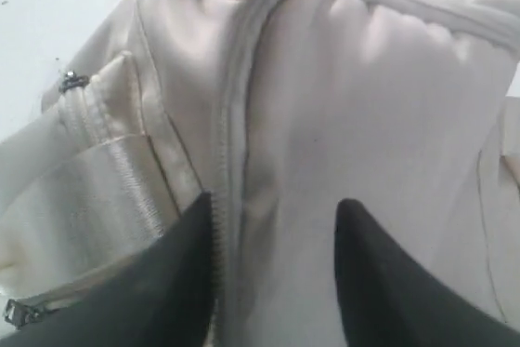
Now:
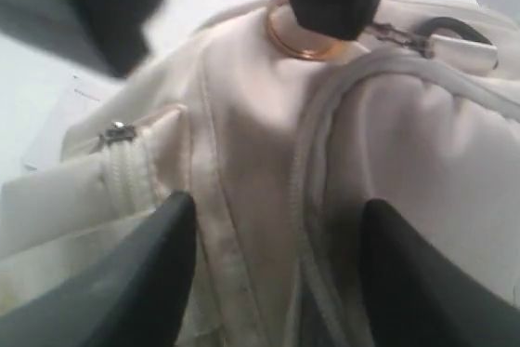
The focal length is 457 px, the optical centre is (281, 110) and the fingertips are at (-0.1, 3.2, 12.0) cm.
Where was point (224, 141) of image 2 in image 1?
[165, 77]
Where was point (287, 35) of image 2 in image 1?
out of view
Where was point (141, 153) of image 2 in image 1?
[92, 95]
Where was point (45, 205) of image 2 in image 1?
[23, 154]
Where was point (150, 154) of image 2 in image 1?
[100, 95]
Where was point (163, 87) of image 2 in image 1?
[112, 39]
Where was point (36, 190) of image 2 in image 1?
[15, 143]
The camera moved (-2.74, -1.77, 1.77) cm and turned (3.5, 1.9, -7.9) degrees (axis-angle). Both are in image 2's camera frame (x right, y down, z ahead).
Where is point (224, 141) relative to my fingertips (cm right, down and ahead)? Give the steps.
Match in image 1: (165, 77)
Lens distortion: small
With the camera's turn undone = (165, 77) rotated by (-3.5, -1.9, 7.9) degrees = (153, 88)
Disparity in x = 153 − 224 = -71 px
Pixels from centre = 153 − 281 = -128 px
Depth = (focal length × move right − pixels from centre × move ahead) ÷ disparity = (457 × (-2.74) − (-128) × 1.77) ÷ (-71) = (-1252.18 − (-226.56)) ÷ (-71) = -1025.62 ÷ (-71) = 14.4 cm
Right of the camera = (x − centre x) × depth ÷ focal length = (224 − 281) × 14.4 ÷ 457 = -1.8 cm
Down from the camera = (y − centre y) × depth ÷ focal length = (141 − 110) × 14.4 ÷ 457 = 1.0 cm
From the fingertips = (right, down, depth) − fingertips = (-1.8, 1.0, 14.4) − (-0.1, 3.2, 12.0) = (-1.7, -2.2, 2.4) cm
Is that point where the fingertips would close? no
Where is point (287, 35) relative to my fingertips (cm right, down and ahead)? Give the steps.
Match in image 1: out of view, so can't triangulate
Estimated depth ≈ 15.3 cm
Right of the camera = (x − centre x) × depth ÷ focal length = (287 − 281) × 15.3 ÷ 457 = 0.2 cm
Down from the camera = (y − centre y) × depth ÷ focal length = (35 − 110) × 15.3 ÷ 457 = -2.5 cm
From the fingertips = (right, down, depth) − fingertips = (0.2, -2.5, 15.3) − (-0.1, 3.2, 12.0) = (0.3, -5.7, 3.3) cm
Is that point where the fingertips would close? no
